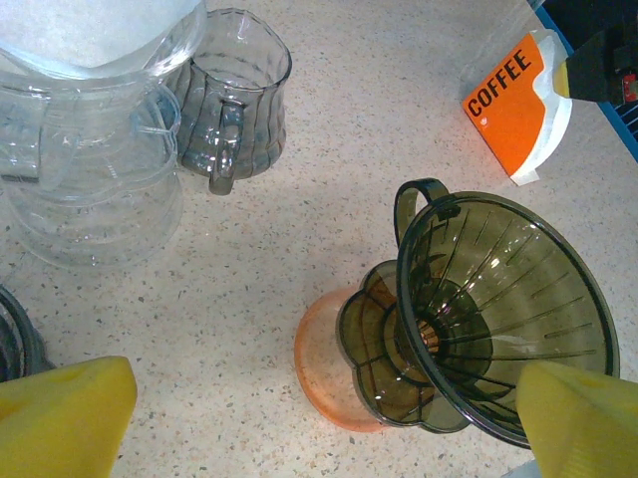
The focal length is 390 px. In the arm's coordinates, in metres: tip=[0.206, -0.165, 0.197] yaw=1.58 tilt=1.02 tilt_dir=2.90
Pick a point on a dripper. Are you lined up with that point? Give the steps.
Dripper: pixel (498, 300)
Going straight down, the gripper lands at: (214, 422)
Error right in the image ≈ 0.121 m
Error up in the image ≈ 0.055 m
Image right, in the arm's axes = (cos(yaw), sin(yaw)) = (cos(1.58), sin(1.58)) = (-0.009, 1.000)
Image up, in the arm's axes = (-sin(yaw), cos(yaw)) = (-1.000, -0.009)
Move = error right × image right + error up × image up = 0.121 × (-0.009, 1.000) + 0.055 × (-1.000, -0.009) = (-0.056, 0.121) m
Goal = tip + move = (0.206, -0.165) + (-0.056, 0.121) = (0.150, -0.044) m
Length of the move = √((-0.056)² + 0.121²) = 0.133 m
Lined up (within 0.02 m)? 0.133 ≥ 0.02, so no
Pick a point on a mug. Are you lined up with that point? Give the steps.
Mug: pixel (234, 100)
Going straight down, the gripper lands at: (214, 422)
Error right in the image ≈ -0.025 m (as if seen from straight overhead; perspective puts the point's pixel right of the landing spot)
Error up in the image ≈ 0.189 m
Image right, in the arm's axes = (cos(yaw), sin(yaw)) = (cos(1.58), sin(1.58)) = (-0.009, 1.000)
Image up, in the arm's axes = (-sin(yaw), cos(yaw)) = (-1.000, -0.009)
Move = error right × image right + error up × image up = -0.025 × (-0.009, 1.000) + 0.189 × (-1.000, -0.009) = (-0.189, -0.027) m
Goal = tip + move = (0.206, -0.165) + (-0.189, -0.027) = (0.017, -0.192) m
Length of the move = √((-0.189)² + (-0.027)²) = 0.191 m
Lined up (within 0.02 m)? 0.191 ≥ 0.02, so no
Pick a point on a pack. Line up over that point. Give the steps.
Pack: pixel (508, 105)
Going straight down, the gripper lands at: (214, 422)
Error right in the image ≈ 0.275 m
Error up in the image ≈ 0.334 m
Image right, in the arm's axes = (cos(yaw), sin(yaw)) = (cos(1.58), sin(1.58)) = (-0.009, 1.000)
Image up, in the arm's axes = (-sin(yaw), cos(yaw)) = (-1.000, -0.009)
Move = error right × image right + error up × image up = 0.275 × (-0.009, 1.000) + 0.334 × (-1.000, -0.009) = (-0.336, 0.272) m
Goal = tip + move = (0.206, -0.165) + (-0.336, 0.272) = (-0.130, 0.107) m
Length of the move = √((-0.336)² + 0.272²) = 0.432 m
Lined up before moving (within 0.02 m)? 0.432 ≥ 0.02, so no
